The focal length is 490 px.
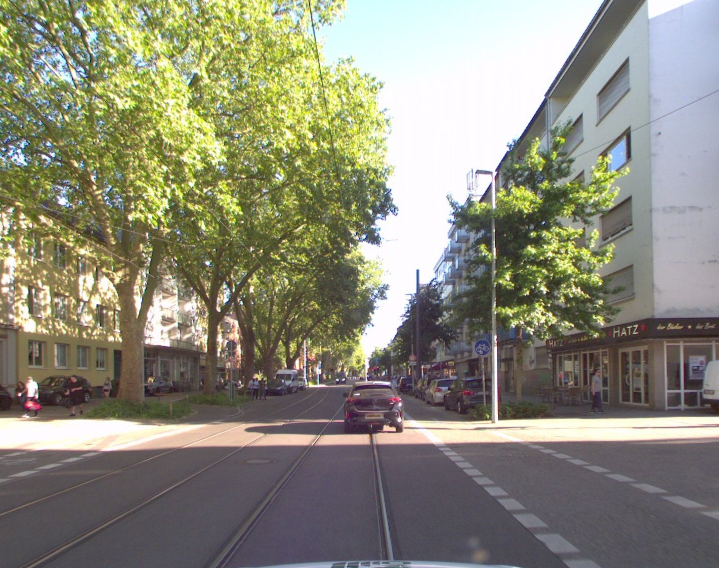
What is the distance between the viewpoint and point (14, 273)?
1204 inches

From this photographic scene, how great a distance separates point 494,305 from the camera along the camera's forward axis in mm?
17104

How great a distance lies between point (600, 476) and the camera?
265 inches

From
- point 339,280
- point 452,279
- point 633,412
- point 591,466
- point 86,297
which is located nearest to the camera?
point 591,466

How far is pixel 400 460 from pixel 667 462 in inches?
176

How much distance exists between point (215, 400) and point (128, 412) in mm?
8063

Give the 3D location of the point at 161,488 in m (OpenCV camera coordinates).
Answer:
(-2.87, 2.92, 6.74)

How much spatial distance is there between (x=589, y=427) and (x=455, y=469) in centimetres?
773

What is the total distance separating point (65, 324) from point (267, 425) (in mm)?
25985

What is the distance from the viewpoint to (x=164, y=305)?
180 feet

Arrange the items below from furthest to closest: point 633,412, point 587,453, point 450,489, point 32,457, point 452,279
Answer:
point 452,279, point 633,412, point 32,457, point 587,453, point 450,489

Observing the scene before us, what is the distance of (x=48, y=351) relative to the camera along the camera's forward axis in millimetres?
32567

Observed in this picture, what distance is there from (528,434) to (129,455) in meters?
9.66

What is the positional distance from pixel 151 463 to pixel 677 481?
8.79 m

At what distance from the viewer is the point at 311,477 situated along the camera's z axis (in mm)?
7288

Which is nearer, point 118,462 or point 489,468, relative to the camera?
point 489,468

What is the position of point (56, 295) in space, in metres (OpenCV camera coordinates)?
(-21.00, 0.95, 34.75)

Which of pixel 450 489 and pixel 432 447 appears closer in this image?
pixel 450 489

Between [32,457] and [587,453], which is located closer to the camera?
[587,453]

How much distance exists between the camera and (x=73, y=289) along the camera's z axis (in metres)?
36.5

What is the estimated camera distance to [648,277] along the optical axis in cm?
1879

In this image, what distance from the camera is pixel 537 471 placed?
7.16m

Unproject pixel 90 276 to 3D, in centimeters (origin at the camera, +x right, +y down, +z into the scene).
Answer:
(-2074, -32, 3894)
